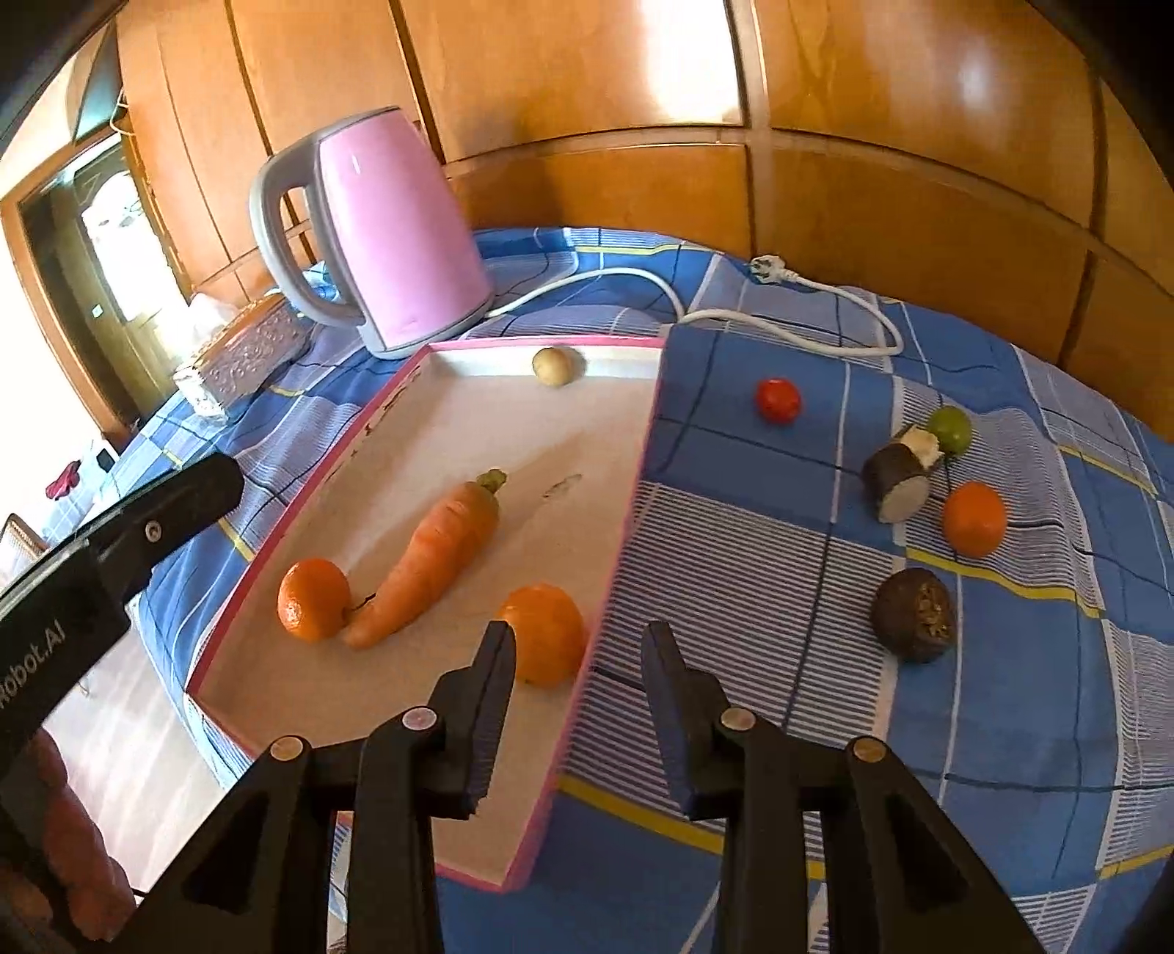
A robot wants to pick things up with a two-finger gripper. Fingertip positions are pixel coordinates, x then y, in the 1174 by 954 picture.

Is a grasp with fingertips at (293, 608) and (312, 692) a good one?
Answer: No

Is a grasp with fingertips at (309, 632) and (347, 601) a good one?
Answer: No

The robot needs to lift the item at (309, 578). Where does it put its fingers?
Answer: [[376, 584], [494, 567]]

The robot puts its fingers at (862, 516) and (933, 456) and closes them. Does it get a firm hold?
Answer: Yes

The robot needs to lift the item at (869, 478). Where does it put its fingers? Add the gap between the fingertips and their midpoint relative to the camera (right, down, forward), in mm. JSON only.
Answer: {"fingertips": [[851, 499], [947, 470]], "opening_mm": 84, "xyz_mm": [181, -16, 202]}

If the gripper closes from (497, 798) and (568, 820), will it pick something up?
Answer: No

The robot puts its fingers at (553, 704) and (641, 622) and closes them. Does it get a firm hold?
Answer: No

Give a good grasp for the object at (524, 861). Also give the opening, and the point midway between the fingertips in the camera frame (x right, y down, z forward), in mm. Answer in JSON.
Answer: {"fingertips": [[540, 652], [660, 671]], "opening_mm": 48, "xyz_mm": [8, 58, 168]}

